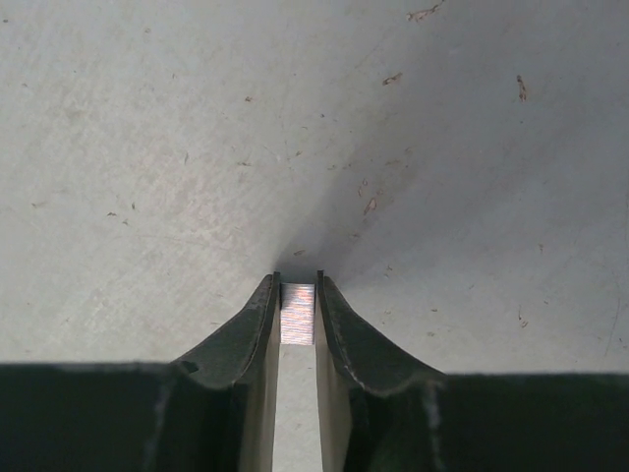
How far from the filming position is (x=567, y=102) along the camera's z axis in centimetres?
12.5

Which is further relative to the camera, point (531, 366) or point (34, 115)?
point (531, 366)

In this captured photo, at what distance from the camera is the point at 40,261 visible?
15.0 centimetres

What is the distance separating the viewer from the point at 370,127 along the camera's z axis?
0.129 metres

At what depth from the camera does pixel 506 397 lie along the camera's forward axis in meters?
0.033

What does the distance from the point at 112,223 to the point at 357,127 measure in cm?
8.8

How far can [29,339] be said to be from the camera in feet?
0.544

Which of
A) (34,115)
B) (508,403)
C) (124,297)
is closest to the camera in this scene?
(508,403)

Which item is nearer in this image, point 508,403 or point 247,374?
point 508,403

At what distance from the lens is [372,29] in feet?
0.385

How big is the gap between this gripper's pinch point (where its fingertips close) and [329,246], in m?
0.018

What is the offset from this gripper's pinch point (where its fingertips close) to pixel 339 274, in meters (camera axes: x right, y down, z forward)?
(0.015, -0.003, 0.001)

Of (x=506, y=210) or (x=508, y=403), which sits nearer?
(x=508, y=403)

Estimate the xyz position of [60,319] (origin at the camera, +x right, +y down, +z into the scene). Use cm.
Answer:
(-9.9, 3.2, 16.1)

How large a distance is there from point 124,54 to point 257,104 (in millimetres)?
41

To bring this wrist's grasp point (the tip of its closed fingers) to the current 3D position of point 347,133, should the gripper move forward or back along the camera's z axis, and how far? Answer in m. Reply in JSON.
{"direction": "back", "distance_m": 0.020}

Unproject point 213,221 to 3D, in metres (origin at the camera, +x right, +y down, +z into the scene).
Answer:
(-0.034, -0.005, 0.142)

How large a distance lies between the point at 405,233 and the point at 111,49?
0.106 m

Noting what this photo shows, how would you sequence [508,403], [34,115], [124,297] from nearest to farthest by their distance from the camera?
[508,403]
[34,115]
[124,297]

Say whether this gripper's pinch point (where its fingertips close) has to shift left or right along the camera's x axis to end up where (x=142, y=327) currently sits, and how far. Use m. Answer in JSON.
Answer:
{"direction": "left", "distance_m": 0.061}

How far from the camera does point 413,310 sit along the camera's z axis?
0.510 ft

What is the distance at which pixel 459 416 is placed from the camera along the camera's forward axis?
0.032 m

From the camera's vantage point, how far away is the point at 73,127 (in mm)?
130

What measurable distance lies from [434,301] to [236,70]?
10.2 cm

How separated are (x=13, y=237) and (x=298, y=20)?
123 millimetres

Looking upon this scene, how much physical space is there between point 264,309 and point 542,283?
102 millimetres

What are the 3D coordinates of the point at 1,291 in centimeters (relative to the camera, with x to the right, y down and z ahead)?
(-11.9, 2.1, 15.6)
